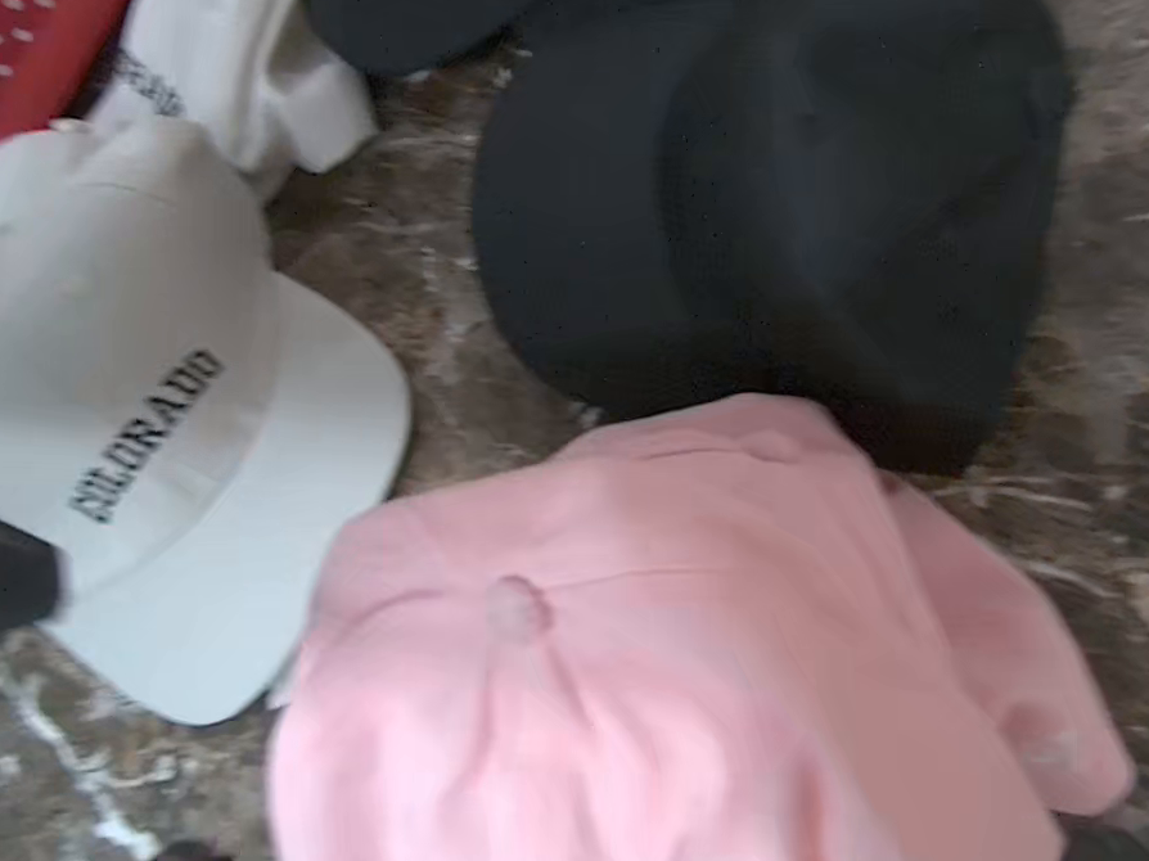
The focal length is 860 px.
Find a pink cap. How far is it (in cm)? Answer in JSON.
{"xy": [689, 731], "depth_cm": 19.0}
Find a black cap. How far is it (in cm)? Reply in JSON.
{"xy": [766, 175], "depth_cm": 25.6}
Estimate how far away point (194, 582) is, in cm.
36.9
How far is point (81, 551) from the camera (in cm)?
36.8
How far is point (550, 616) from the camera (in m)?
0.207
